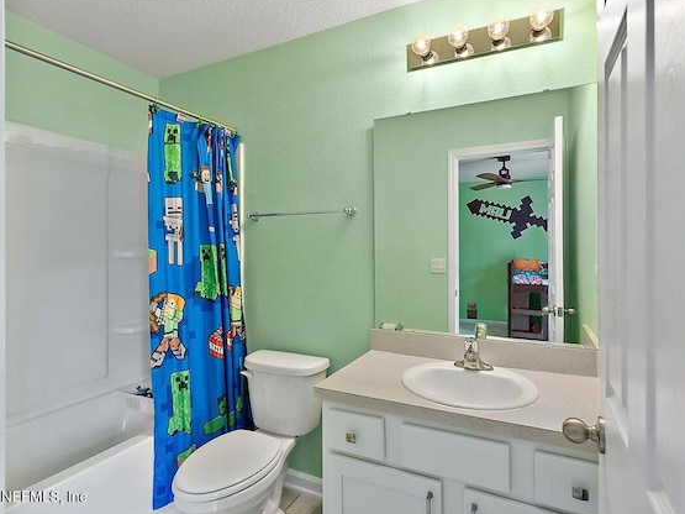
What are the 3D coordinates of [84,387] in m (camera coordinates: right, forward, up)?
(-1.42, 2.03, -0.72)

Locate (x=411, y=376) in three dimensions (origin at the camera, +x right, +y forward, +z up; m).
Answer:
(0.27, 1.42, -0.46)

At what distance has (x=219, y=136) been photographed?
2.02m

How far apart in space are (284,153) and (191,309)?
3.25ft

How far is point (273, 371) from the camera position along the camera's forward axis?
73.8 inches

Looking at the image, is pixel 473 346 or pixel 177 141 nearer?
pixel 473 346

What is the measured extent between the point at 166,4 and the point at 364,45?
0.98 meters

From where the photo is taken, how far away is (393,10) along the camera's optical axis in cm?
181

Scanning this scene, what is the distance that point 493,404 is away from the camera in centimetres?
126

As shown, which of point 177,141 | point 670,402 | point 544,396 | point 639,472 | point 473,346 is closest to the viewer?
point 670,402

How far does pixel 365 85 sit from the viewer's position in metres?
1.88

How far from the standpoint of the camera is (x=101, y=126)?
7.07ft

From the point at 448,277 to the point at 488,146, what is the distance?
612 mm

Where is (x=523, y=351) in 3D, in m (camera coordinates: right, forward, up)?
(0.76, 1.53, -0.39)

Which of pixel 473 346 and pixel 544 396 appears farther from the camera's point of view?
pixel 473 346

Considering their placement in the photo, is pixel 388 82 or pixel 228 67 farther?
pixel 228 67

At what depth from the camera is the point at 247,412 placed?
2.14 m

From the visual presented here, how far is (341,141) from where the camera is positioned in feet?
6.42

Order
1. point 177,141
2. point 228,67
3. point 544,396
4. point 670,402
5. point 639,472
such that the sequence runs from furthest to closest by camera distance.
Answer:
point 228,67
point 177,141
point 544,396
point 639,472
point 670,402

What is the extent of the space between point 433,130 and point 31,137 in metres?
1.97

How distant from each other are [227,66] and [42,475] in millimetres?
2425

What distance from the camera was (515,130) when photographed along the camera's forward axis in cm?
158

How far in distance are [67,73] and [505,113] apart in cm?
225
